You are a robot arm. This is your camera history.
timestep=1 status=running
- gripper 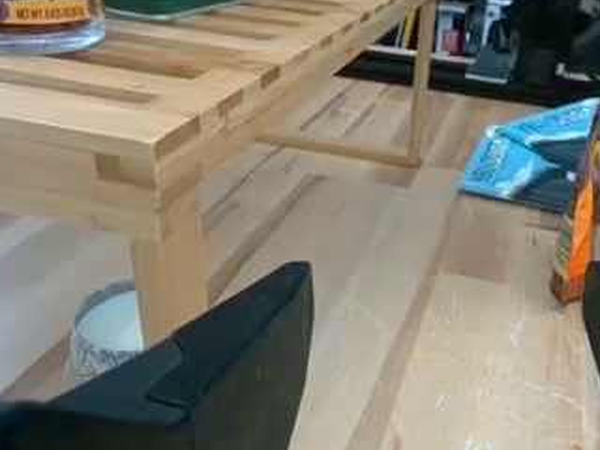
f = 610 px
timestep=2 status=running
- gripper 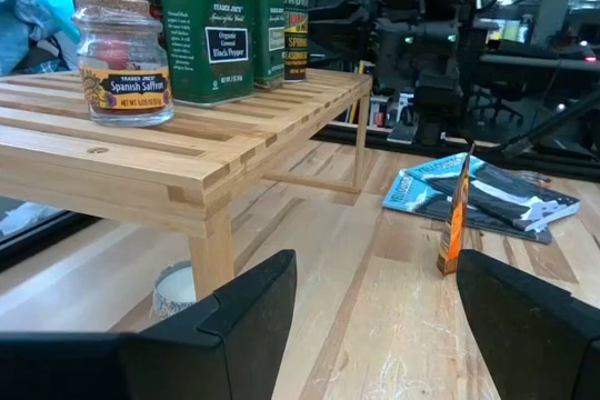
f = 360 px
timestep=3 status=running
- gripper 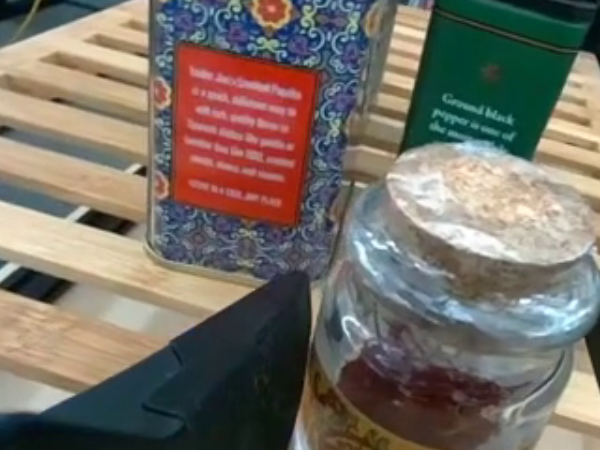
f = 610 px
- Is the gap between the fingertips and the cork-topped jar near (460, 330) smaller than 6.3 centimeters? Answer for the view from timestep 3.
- yes
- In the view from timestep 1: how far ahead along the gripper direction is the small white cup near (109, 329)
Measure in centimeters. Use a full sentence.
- The along-axis distance from the fingertips to the small white cup near (109, 329) works out to 15.8 centimeters.
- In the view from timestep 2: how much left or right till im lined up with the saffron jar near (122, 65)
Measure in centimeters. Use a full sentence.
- The side-to-side move that centers the gripper on the saffron jar near (122, 65) is 11.5 centimeters to the left.
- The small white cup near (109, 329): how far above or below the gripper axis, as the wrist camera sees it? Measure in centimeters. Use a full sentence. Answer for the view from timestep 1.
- From the hand camera's perspective, the small white cup near (109, 329) is offset from the gripper centerline by 11.2 centimeters down.
